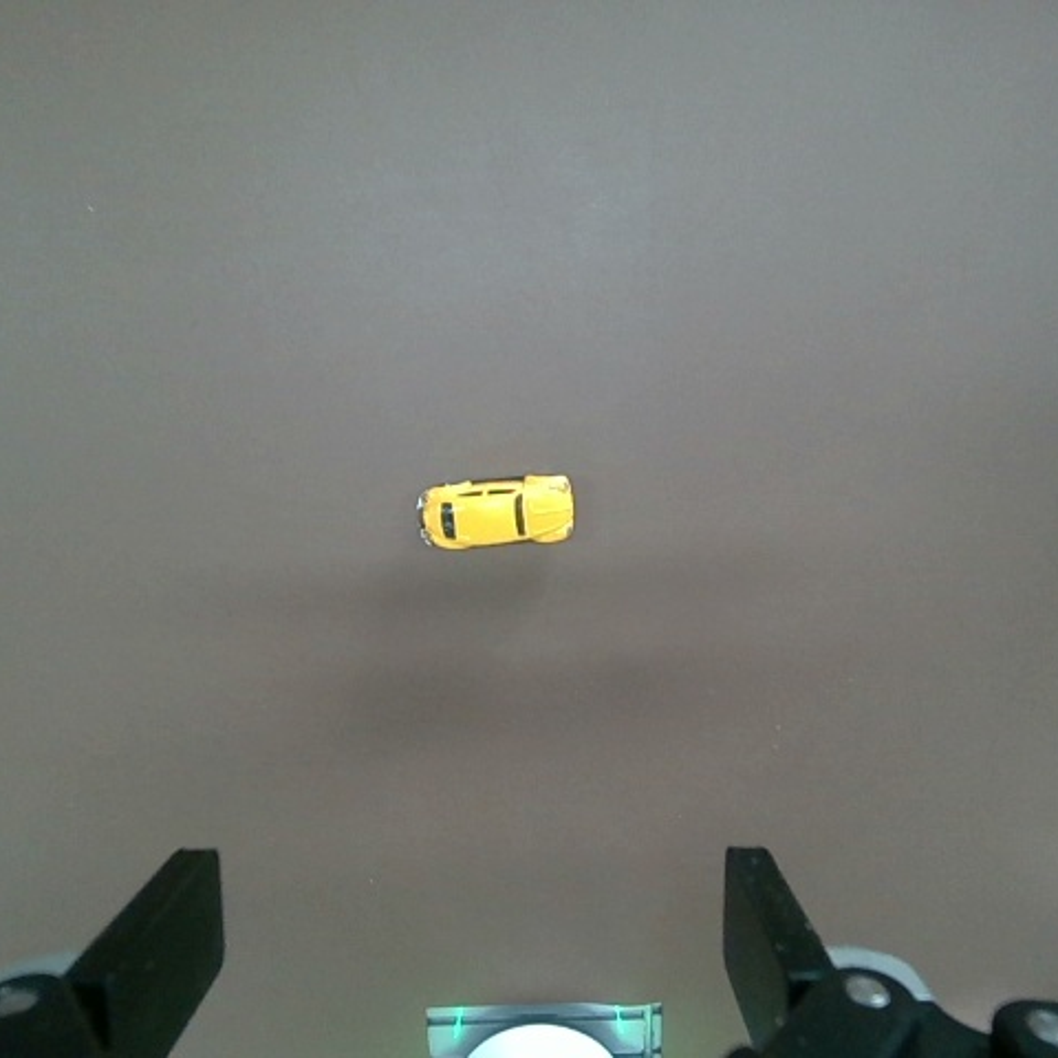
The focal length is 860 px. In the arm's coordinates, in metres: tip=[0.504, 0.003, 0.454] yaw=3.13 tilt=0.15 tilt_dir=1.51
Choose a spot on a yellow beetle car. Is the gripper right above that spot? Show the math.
Yellow beetle car: at (525, 508)
Going straight down, the gripper lands at: (519, 475)
Error right in the image ≈ 0.004 m
Error up in the image ≈ -0.018 m
Image right, in the arm's axes = (cos(yaw), sin(yaw)) = (cos(3.13), sin(3.13)) = (-1.000, 0.012)
Image up, in the arm's axes = (-sin(yaw), cos(yaw)) = (-0.012, -1.000)
Move = error right * image right + error up * image up = 0.004 * (-1.000, 0.012) + (-0.018) * (-0.012, -1.000) = (-0.004, 0.018) m
New position = tip + move = (0.504, 0.003) + (-0.004, 0.018) = (0.500, 0.021) m
Distance to move = sqrt((-0.004)^2 + 0.018^2) = 0.018 m
Lined up (within 0.02 m)? 0.018 < 0.02, so yes
